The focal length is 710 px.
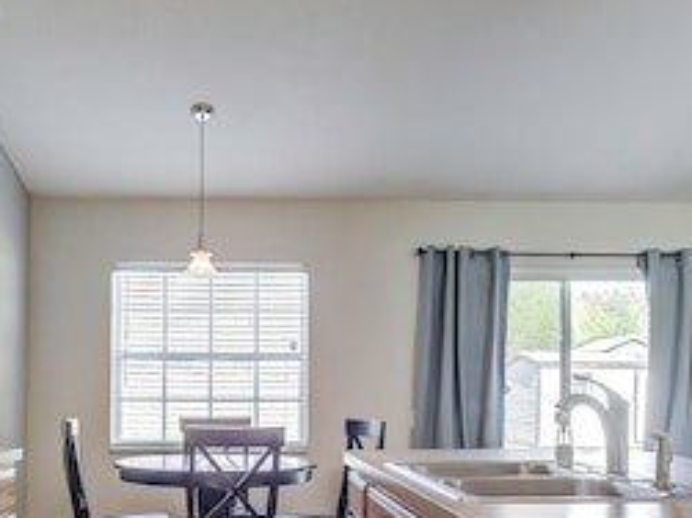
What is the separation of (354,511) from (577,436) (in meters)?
3.18

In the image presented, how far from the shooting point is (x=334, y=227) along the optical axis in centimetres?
511

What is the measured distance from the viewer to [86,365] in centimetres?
477

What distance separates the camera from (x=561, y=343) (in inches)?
204

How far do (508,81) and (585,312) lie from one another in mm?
1984

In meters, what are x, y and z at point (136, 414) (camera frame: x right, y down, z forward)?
(-1.49, 1.11, 4.79)

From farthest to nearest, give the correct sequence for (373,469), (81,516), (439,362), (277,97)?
(439,362) > (277,97) > (81,516) > (373,469)

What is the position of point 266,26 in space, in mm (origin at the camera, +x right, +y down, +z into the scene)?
(-403, -1075, 3569)

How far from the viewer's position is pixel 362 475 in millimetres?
2185

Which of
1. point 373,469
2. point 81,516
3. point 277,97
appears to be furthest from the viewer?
point 277,97

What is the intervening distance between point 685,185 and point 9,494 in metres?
4.65

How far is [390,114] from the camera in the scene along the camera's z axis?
425 cm

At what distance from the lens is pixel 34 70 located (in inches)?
148

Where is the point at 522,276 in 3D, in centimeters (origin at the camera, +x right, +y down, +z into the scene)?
(123, 17, 521)

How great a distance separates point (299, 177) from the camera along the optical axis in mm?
4832

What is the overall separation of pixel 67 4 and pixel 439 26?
1.74m

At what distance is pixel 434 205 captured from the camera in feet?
17.1

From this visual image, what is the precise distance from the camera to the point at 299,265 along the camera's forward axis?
503 cm

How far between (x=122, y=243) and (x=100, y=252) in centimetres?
16

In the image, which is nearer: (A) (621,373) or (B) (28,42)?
(B) (28,42)

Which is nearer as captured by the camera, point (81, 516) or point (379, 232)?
point (81, 516)

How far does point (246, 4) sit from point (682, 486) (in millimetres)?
2746

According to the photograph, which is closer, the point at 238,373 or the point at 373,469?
the point at 373,469
